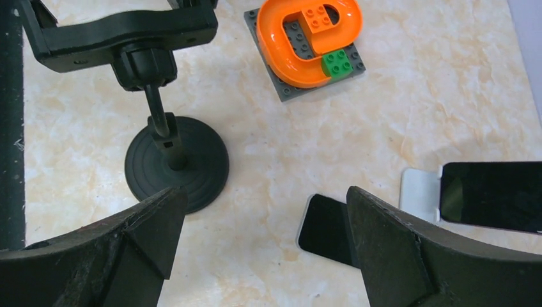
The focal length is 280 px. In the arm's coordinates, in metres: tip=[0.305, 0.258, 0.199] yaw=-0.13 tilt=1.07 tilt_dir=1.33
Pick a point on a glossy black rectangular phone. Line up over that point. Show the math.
Glossy black rectangular phone: pixel (490, 190)
Going straight down, the gripper lands at: (234, 201)
Error right in the picture ≈ 0.262 m
Error up in the picture ≈ 0.010 m
Picture right, in the arm's axes = (cos(yaw), sin(yaw)) = (cos(-0.13), sin(-0.13)) = (0.992, -0.130)
Picture up, in the arm's axes = (-sin(yaw), cos(yaw)) = (0.130, 0.992)
Move = error right × picture right + error up × picture up = 0.262 × (0.992, -0.130) + 0.010 × (0.130, 0.992) = (0.261, -0.024) m
Goal = tip + move = (0.305, 0.258) + (0.261, -0.024) = (0.566, 0.234) m
Length of the move = √(0.261² + (-0.024)²) = 0.262 m
Lined up to begin with (within 0.02 m)? 0.262 ≥ 0.02, so no
